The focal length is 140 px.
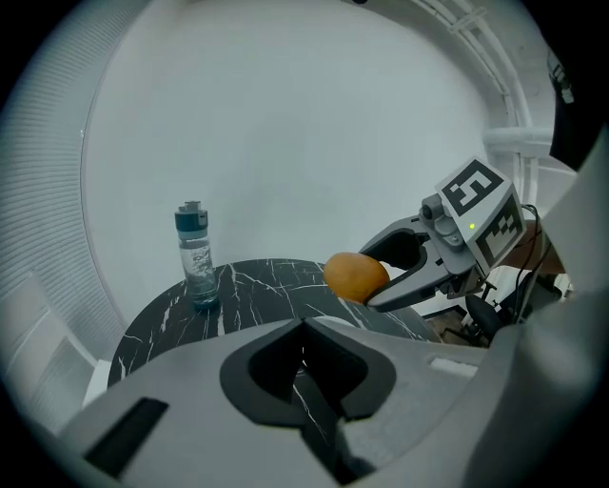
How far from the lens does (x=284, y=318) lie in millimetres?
331

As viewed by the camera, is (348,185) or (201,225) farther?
(348,185)

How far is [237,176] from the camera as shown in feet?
1.784

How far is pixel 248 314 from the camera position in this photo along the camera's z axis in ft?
1.074

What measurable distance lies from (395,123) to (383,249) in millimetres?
839

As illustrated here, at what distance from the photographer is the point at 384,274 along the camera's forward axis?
6.44 inches

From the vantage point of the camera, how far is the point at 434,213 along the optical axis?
12.3 centimetres

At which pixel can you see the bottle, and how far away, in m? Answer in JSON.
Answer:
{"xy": [194, 252], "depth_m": 0.262}

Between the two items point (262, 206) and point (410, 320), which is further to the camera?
point (262, 206)

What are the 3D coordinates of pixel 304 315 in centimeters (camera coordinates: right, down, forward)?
(-0.2, 18.4, 35.1)

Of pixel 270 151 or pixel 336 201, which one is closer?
pixel 270 151

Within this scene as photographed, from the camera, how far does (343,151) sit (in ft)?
1.907

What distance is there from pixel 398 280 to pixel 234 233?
641 millimetres

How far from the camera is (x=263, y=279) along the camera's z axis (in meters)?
0.481

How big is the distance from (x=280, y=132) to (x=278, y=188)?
249 mm

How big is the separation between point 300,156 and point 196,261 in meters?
0.555

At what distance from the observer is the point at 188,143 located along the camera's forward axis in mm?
445

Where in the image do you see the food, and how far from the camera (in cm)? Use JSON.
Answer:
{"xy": [354, 277], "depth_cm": 15.5}

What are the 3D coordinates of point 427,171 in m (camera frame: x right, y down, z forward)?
(0.753, -0.449, 0.663)
